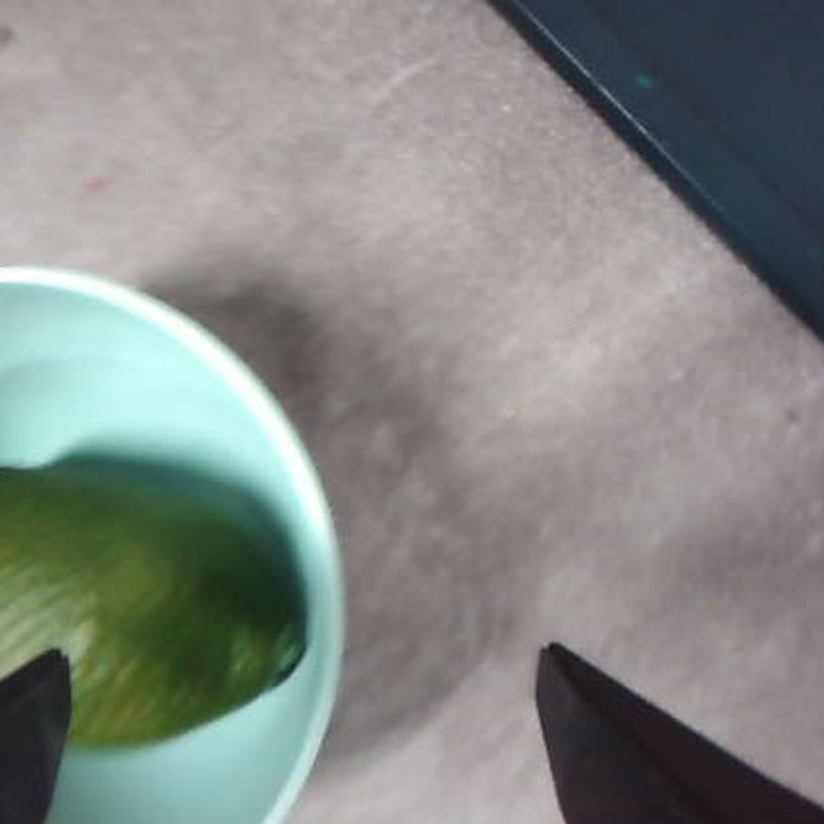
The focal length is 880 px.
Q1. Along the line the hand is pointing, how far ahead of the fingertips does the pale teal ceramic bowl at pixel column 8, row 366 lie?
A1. ~7.8 centimeters.

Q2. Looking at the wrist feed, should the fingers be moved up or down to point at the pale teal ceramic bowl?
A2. Up.

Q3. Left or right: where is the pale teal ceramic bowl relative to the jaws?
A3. Left.

